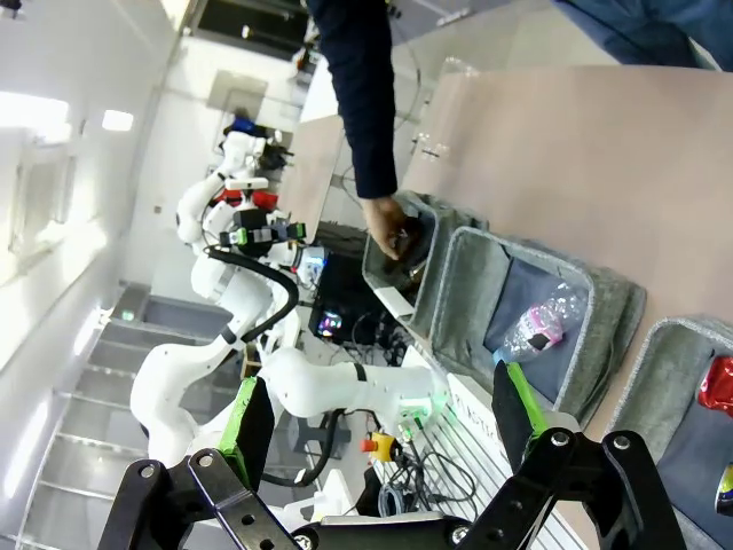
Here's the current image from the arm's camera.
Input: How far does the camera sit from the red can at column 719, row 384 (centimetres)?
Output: ~28 cm.
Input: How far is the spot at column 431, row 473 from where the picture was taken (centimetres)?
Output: ~94 cm.
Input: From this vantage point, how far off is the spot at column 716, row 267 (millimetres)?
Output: ~335 mm.
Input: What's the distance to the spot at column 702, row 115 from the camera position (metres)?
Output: ~0.35 m.
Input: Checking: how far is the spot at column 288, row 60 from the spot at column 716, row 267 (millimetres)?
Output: ~5445 mm.
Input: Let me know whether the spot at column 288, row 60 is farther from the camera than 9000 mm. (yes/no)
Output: No.
